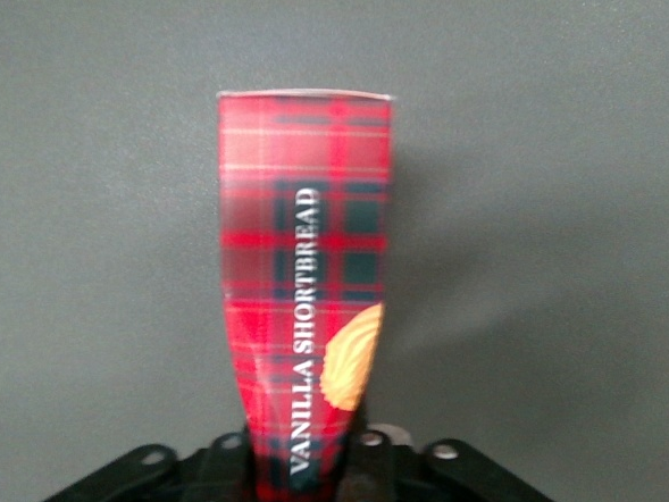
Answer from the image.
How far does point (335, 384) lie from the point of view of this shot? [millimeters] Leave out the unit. 106
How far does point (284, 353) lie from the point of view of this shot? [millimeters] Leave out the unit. 105
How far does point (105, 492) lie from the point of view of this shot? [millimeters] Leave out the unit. 96
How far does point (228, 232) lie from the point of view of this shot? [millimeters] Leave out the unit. 102
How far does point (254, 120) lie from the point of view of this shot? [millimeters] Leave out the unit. 98
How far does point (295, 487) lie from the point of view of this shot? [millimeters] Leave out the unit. 109
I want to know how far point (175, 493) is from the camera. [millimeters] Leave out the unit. 102
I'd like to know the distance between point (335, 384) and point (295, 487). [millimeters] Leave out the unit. 29
